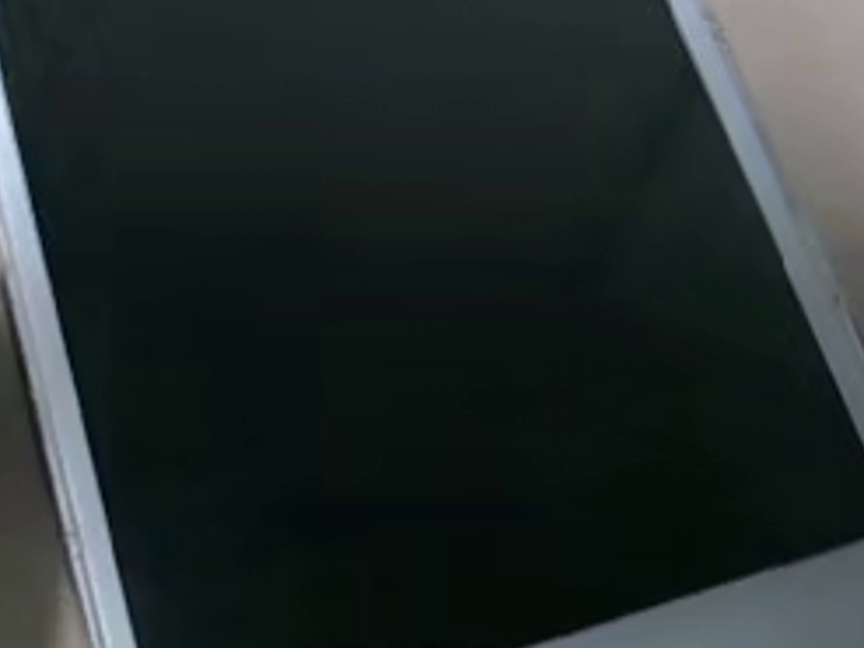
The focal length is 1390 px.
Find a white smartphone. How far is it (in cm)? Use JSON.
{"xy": [526, 593], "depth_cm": 8.7}
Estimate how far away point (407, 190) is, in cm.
9.8
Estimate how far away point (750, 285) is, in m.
0.094
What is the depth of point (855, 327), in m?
0.093
